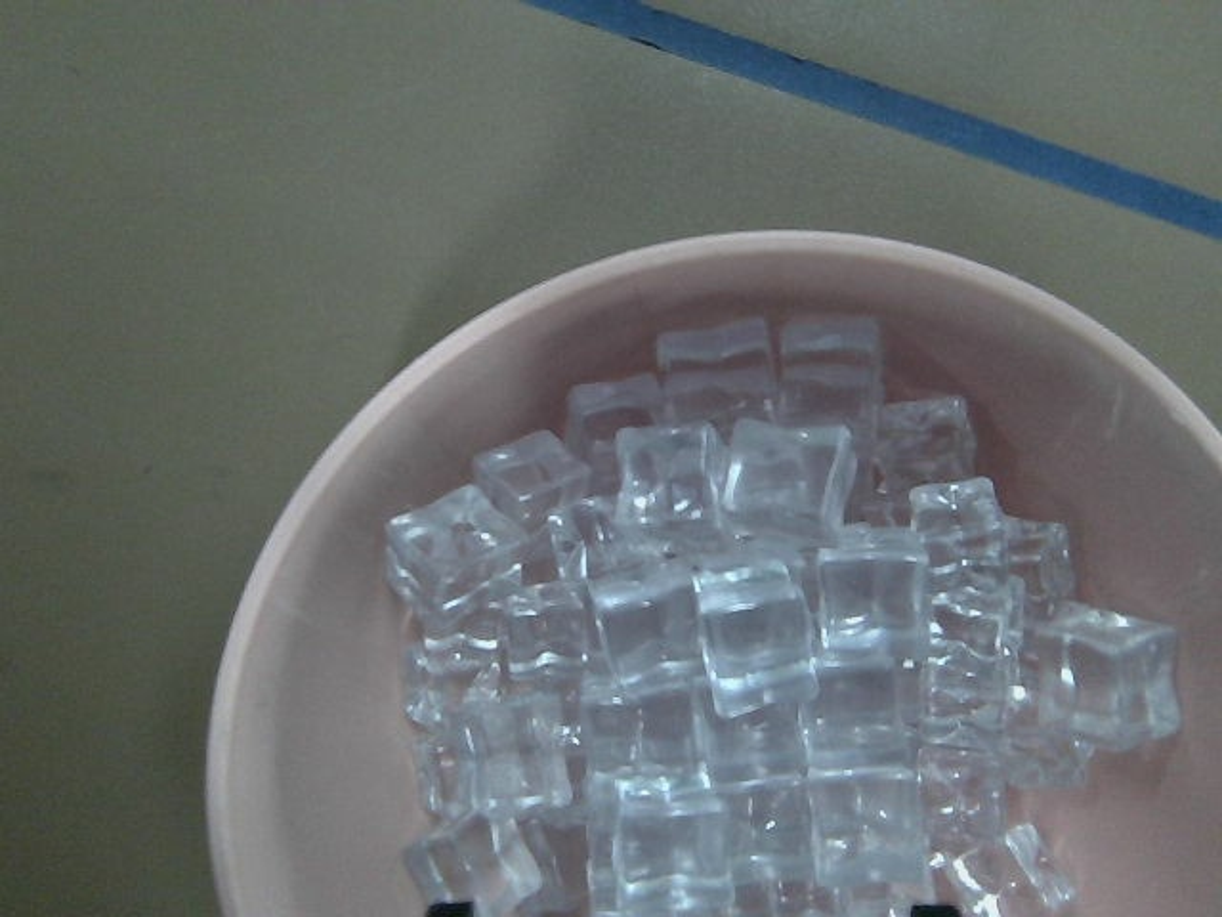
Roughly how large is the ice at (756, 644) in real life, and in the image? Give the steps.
Real size ≈ 3.3 cm
Edge pixels: (747, 558), (763, 703)
Size in the image = √((763 - 747)² + (703 - 558)²) = 146 px
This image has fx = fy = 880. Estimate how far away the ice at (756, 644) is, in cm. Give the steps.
Distance from the camera = focal length × real size / size in the image = 880 × 3.3 / 146 = 19.9 cm
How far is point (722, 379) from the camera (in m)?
0.190
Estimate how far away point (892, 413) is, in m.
0.197
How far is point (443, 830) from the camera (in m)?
0.209
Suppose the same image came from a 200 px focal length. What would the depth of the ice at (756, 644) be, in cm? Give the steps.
Distance from the camera = focal length × real size / size in the image = 200 × 3.3 / 146 = 4.5 cm
